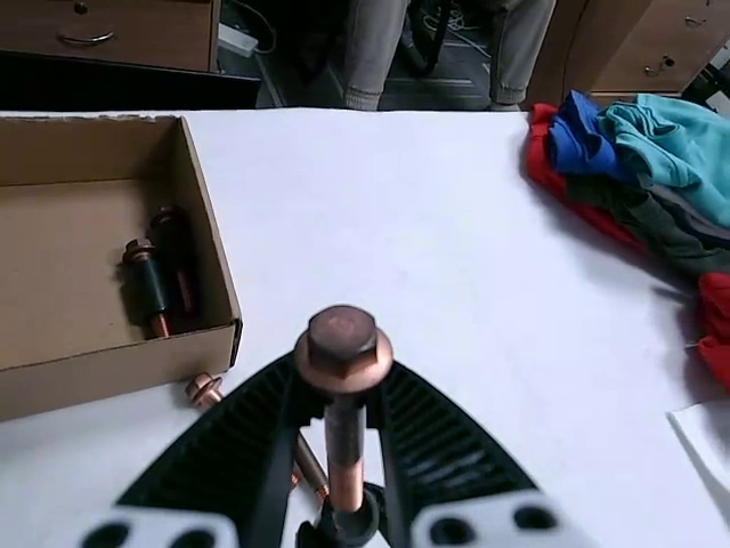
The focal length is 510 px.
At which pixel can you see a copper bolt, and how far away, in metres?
(343,344), 0.109 metres

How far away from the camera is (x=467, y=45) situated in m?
2.219

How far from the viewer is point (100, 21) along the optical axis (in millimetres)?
1014

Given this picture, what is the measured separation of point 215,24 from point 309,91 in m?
0.620

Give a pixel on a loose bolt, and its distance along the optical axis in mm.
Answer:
(207, 392), 272 mm

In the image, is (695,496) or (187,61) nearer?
(695,496)

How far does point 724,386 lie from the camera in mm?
380

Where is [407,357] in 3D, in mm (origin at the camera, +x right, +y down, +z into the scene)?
(27, 55, 334)

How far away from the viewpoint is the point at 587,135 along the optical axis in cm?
46.4

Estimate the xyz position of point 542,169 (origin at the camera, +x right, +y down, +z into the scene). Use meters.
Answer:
(0.163, -0.095, 0.476)

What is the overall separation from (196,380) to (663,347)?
345mm

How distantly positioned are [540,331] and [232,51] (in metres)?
1.647

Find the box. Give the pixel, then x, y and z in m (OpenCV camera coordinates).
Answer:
[69,228], at (-0.182, -0.027, 0.317)

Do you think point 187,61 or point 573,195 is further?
point 187,61

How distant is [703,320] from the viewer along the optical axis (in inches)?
16.72

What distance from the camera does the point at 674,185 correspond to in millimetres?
407

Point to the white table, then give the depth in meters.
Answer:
(456, 263), 0.396 meters

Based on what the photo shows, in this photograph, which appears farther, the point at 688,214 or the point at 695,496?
the point at 688,214

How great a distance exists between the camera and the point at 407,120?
19.04 inches

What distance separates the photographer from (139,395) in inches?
10.75

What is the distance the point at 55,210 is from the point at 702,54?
211.1 cm
